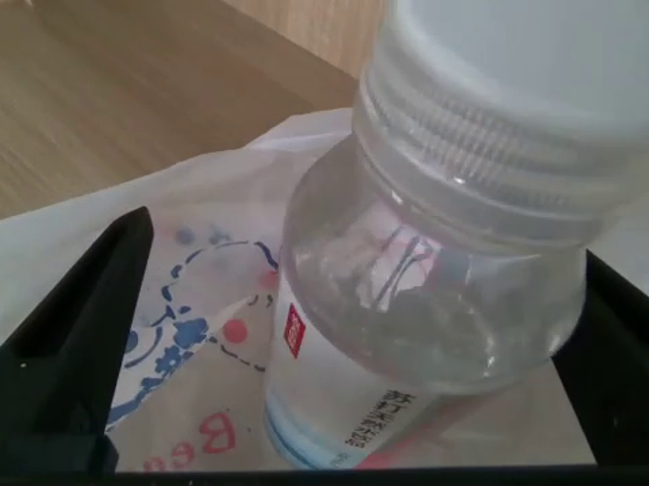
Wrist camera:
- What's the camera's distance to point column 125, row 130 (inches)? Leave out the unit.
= 11.5
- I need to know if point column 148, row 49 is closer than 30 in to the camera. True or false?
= true
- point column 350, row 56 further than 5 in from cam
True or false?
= true
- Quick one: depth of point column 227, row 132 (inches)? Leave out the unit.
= 11.9
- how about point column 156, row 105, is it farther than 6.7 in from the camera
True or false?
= true
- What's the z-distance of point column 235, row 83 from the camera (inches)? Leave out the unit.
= 13.3
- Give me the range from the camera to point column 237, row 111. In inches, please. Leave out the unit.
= 12.5
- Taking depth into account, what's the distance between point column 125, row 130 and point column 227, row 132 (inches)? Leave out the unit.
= 2.8
